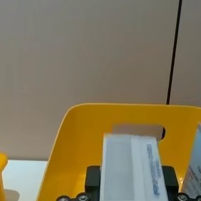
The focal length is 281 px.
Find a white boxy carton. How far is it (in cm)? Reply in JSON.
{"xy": [130, 181], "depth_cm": 15.2}
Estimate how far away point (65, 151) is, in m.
0.34
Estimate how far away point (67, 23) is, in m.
0.37
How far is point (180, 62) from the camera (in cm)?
39.8
